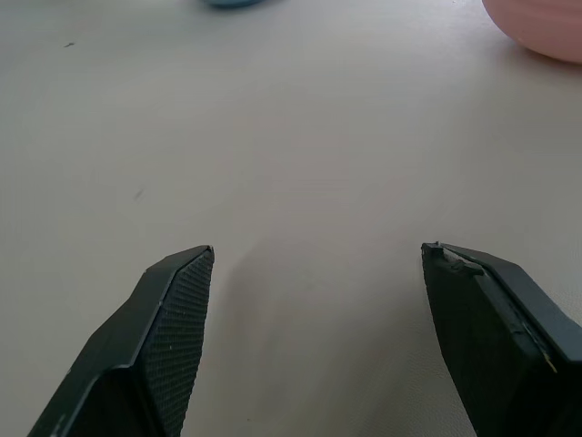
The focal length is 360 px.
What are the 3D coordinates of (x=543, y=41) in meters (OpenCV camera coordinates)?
(0.124, -0.086, 0.169)

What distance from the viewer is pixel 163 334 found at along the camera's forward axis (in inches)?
2.53

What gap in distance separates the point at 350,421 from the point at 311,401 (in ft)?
0.036

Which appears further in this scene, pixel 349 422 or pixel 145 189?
pixel 145 189

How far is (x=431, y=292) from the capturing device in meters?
0.091

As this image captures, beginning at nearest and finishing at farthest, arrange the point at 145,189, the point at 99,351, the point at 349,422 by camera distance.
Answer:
the point at 99,351, the point at 349,422, the point at 145,189

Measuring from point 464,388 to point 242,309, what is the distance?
66mm

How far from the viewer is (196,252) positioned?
0.094 m

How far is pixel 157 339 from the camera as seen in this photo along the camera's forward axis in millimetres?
62

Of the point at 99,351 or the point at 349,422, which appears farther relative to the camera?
the point at 349,422

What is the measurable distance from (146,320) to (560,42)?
208mm

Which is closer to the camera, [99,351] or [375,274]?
[99,351]

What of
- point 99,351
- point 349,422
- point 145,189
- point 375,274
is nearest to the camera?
point 99,351

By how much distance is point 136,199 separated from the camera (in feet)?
0.526

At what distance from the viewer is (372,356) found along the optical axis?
9.7 centimetres

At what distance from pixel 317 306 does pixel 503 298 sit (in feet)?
0.187

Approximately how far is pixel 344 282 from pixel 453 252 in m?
0.039

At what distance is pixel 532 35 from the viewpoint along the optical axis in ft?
0.563

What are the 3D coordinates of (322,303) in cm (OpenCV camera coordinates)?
(1.2, 2.7, 11.3)

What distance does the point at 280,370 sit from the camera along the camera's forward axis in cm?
10.1

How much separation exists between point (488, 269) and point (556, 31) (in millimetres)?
155

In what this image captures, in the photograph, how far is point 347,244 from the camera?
126mm

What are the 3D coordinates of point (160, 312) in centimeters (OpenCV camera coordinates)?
(-2.3, 1.7, 6.5)
